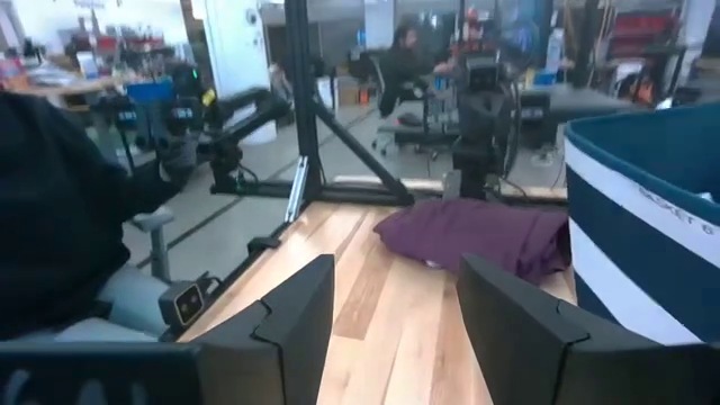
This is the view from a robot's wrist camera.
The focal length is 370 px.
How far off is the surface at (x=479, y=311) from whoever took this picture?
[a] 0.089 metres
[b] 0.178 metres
a
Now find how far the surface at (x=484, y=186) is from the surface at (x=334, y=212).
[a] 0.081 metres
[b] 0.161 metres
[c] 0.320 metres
c
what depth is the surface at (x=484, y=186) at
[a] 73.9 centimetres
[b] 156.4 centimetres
a
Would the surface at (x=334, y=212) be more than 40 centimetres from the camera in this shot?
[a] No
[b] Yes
b
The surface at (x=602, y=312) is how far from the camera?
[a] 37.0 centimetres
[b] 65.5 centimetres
a
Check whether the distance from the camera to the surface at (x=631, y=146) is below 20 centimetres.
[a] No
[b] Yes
a
